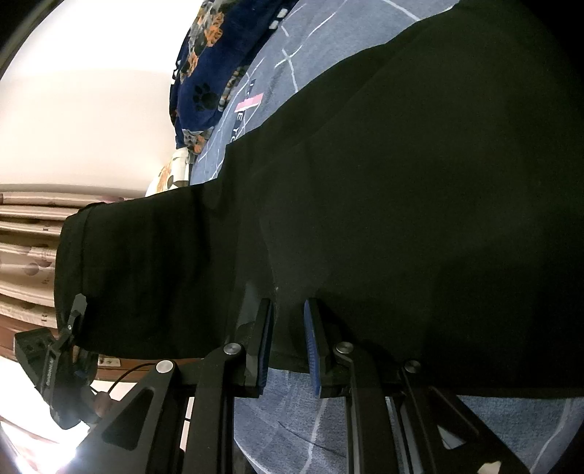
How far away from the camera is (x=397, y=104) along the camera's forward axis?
0.265 feet

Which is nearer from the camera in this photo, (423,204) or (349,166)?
(423,204)

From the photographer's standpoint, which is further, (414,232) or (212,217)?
(212,217)

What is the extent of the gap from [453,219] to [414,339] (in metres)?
0.05

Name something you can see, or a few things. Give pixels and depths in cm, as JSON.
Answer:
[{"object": "pants", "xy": [402, 201], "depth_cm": 8.5}]

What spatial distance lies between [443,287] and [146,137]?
0.96m

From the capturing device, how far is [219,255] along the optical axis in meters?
0.23

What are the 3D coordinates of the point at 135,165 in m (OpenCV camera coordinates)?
(-0.697, -0.369, 0.787)

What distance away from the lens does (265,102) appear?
22.4 cm

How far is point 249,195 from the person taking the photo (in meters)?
0.19

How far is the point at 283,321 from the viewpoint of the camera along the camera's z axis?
142mm

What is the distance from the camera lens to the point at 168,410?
4.6 cm

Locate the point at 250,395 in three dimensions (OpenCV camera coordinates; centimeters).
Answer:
(-1.4, 5.0, 6.3)

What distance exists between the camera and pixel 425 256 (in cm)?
7.6

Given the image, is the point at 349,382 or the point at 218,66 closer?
the point at 349,382

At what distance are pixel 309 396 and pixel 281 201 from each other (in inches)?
5.03

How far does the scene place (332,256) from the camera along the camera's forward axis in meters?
0.12

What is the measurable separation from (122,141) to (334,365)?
1.00 m
